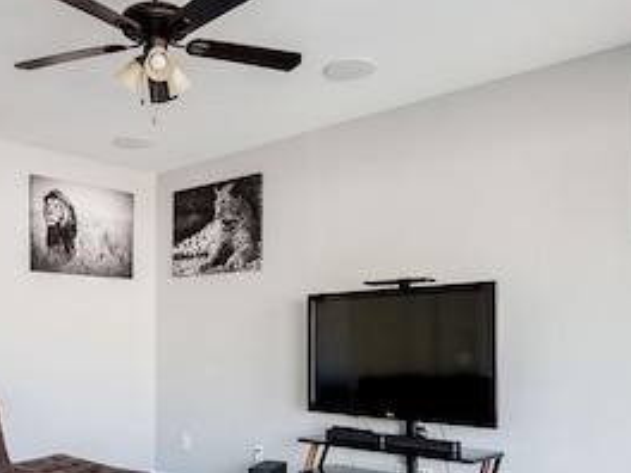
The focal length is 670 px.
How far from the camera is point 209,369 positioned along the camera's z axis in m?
5.42

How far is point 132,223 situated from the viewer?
5828mm

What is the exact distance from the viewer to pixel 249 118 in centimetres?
472

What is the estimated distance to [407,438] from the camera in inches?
158

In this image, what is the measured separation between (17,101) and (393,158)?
245 cm

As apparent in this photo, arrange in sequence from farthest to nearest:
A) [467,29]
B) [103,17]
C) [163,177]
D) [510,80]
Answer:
1. [163,177]
2. [510,80]
3. [467,29]
4. [103,17]

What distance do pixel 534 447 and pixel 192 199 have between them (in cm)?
328

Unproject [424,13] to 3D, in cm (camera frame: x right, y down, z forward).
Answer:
(46, -100, 341)

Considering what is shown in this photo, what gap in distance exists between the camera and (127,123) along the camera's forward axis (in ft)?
15.3

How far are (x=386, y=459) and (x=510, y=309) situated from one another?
126 centimetres

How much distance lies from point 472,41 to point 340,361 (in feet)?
6.61

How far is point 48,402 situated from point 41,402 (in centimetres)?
7

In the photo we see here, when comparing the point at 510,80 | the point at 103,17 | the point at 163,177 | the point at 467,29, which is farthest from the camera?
the point at 163,177

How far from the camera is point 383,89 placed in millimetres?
4366

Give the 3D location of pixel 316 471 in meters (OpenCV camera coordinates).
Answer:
(0.00, 1.56, 4.31)

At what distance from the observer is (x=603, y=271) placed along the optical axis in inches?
154

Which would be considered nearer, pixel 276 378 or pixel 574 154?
pixel 574 154

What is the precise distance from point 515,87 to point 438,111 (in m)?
0.46

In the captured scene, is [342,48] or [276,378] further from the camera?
[276,378]

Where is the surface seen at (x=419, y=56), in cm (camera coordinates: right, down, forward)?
(51, -93, 390)

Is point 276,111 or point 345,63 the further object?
point 276,111

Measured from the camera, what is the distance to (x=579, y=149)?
4.07 meters

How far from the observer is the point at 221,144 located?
5.28 meters
